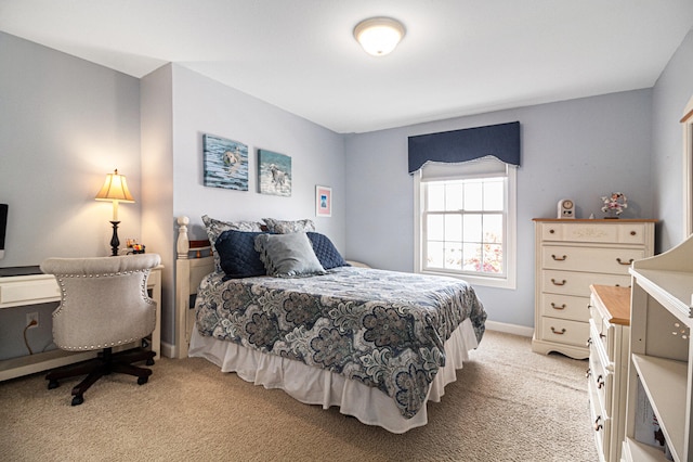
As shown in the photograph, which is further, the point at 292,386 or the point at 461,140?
the point at 461,140

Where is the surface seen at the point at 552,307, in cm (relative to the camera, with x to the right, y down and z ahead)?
(189, 70, 301)

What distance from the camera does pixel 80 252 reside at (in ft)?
8.99

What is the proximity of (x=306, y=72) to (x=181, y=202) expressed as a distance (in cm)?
158

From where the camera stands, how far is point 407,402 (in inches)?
65.1

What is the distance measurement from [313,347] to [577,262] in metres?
2.44

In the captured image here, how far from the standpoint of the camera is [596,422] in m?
1.66

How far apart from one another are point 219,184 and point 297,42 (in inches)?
58.1

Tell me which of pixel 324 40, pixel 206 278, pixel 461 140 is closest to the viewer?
pixel 324 40

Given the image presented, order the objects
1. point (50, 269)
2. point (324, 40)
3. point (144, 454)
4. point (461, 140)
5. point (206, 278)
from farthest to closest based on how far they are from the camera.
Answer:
1. point (461, 140)
2. point (206, 278)
3. point (324, 40)
4. point (50, 269)
5. point (144, 454)

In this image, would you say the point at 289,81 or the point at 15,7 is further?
the point at 289,81

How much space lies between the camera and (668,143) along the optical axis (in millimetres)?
2492

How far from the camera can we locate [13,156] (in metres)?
2.41

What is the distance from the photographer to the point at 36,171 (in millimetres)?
2520

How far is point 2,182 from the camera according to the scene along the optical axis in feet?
7.78

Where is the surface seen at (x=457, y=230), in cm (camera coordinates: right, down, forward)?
(137, -1, 406)

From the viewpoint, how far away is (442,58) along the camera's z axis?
8.45 ft

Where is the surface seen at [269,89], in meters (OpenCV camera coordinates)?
(-0.77, -1.40, 3.26)

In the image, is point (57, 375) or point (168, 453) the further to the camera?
point (57, 375)

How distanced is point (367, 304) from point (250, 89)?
252cm

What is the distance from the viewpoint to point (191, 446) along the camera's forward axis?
1.70 m

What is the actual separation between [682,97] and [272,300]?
3.11m

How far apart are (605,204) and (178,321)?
158 inches
